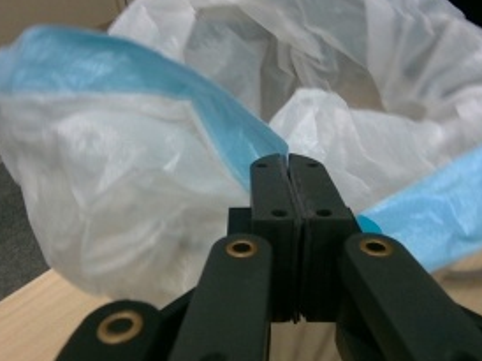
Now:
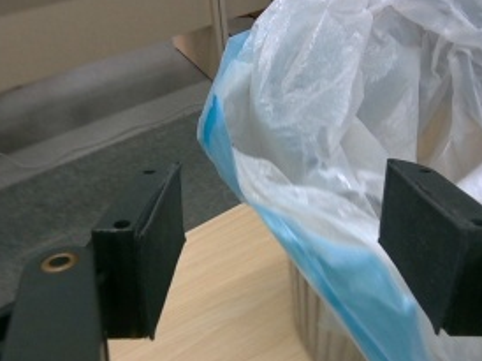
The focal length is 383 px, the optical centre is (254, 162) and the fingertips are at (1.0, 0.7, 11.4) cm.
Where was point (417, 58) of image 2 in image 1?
[261, 53]
